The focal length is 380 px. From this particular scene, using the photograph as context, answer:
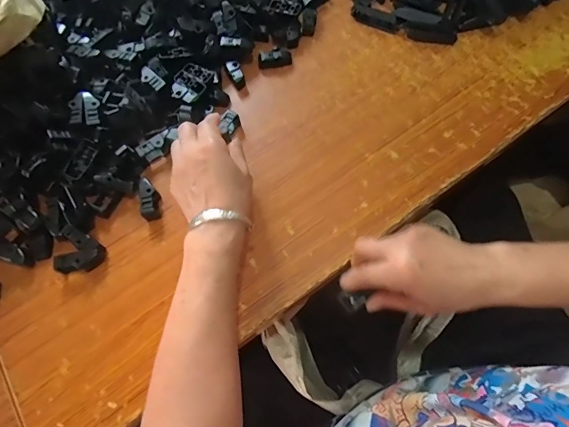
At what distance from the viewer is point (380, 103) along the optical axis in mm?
491

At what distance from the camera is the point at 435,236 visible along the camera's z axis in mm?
362

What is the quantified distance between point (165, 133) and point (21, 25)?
202mm

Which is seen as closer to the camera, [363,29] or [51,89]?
[51,89]

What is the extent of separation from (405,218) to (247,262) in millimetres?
189

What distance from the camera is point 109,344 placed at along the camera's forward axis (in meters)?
0.397

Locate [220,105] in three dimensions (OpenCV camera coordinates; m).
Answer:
(-0.086, -0.146, 0.504)

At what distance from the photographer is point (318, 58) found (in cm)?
53.0

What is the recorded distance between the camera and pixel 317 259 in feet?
1.387

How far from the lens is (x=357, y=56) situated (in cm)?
52.6

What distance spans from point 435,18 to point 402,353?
469 millimetres

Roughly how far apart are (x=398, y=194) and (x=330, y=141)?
110mm

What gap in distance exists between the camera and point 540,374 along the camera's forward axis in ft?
0.960

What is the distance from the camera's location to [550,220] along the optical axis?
777 mm

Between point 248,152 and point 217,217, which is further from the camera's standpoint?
point 248,152

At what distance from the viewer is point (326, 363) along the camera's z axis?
0.614m

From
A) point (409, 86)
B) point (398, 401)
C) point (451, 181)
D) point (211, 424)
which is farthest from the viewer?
point (409, 86)

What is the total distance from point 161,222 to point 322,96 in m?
0.266

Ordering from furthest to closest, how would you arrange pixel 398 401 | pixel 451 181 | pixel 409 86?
pixel 409 86 → pixel 451 181 → pixel 398 401

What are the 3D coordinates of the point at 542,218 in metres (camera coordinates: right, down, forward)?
(0.537, 0.010, 0.783)

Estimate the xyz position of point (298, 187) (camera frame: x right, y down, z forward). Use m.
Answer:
(0.017, -0.032, 0.458)

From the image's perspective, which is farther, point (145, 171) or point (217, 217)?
point (145, 171)

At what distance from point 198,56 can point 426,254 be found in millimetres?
389
